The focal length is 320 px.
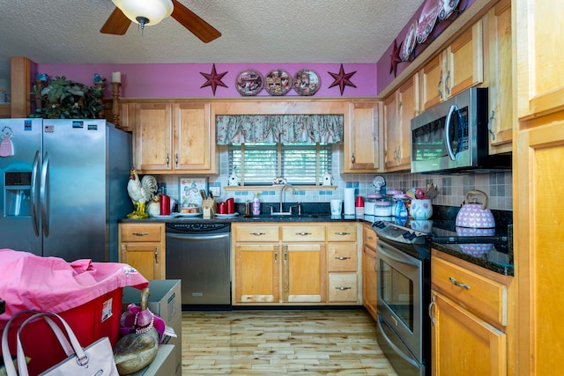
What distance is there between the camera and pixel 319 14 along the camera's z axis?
245 cm

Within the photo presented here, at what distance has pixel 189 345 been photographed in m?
2.44

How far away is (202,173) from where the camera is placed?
11.1 ft

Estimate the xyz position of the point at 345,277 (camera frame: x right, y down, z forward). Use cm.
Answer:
(63, 88, 311)

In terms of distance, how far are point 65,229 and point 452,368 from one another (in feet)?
9.90

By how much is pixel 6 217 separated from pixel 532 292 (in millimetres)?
3602

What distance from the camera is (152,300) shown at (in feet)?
4.01

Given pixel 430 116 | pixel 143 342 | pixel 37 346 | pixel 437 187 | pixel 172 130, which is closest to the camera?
pixel 37 346

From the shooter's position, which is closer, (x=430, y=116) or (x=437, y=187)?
(x=430, y=116)

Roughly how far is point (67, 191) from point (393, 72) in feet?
10.1

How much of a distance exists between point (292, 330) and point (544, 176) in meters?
2.27

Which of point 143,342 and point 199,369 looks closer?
point 143,342

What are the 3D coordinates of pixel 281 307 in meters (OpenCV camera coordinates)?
(0.00, 1.19, 3.15)

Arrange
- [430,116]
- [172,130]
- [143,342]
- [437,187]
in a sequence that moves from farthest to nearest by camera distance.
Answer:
[172,130] > [437,187] > [430,116] > [143,342]

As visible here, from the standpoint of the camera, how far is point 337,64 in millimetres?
3393

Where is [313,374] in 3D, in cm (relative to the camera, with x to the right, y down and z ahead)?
(20, 120, 204)

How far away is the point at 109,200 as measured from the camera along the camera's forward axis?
2.90 metres

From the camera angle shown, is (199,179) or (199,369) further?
(199,179)

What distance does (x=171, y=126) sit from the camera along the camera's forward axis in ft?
11.0

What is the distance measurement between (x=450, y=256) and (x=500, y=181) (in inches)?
36.1

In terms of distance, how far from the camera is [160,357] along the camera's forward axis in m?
0.95

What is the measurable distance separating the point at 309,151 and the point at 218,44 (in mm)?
1524

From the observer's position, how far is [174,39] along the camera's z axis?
9.30 ft
